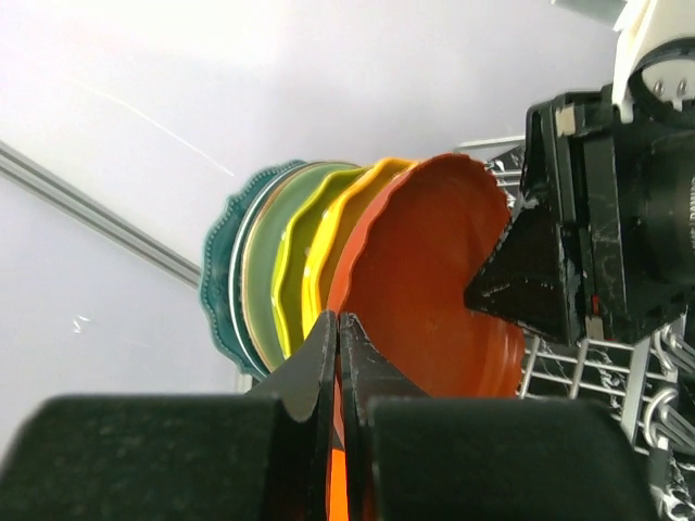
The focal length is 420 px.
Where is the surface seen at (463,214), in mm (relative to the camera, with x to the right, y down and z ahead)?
(64, -28, 236)

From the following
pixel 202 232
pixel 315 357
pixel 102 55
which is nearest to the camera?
pixel 315 357

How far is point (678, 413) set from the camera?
32.5 cm

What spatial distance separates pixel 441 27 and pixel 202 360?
66.8 centimetres

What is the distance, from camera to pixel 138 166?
0.649 m

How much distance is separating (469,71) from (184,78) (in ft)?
1.259

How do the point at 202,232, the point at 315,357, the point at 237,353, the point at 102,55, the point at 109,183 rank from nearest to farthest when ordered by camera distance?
the point at 315,357 < the point at 237,353 < the point at 102,55 < the point at 109,183 < the point at 202,232

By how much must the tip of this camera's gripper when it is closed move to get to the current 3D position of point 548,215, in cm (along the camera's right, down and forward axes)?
(8.6, -4.0, 2.8)

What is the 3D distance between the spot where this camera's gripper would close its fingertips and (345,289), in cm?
1.1

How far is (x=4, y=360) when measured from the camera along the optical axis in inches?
20.47

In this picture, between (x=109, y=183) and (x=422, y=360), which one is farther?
(x=109, y=183)

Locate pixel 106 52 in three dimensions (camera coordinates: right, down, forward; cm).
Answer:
(-29.8, -26.1, 51.5)

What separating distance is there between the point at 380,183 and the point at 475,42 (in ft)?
1.281

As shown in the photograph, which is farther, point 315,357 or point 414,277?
point 414,277

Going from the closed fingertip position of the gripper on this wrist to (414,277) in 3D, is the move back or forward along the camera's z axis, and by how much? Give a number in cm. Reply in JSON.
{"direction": "forward", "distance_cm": 6.7}

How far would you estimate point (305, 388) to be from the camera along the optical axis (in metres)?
0.078

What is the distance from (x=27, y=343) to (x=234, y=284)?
0.430 metres

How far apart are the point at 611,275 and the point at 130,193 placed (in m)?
0.713

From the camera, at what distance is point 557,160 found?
16.0 cm

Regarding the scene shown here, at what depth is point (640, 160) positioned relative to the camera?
150mm

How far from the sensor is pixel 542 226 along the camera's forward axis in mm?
183

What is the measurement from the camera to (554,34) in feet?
1.799

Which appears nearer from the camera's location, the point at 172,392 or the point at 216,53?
the point at 216,53

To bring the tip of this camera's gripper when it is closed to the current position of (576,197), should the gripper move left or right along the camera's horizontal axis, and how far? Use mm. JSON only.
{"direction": "right", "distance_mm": 88}

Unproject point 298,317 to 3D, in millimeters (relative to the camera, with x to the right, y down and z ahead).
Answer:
(-34, 35, 281)

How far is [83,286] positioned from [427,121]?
0.582 meters

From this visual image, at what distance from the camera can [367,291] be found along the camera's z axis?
7.22 inches
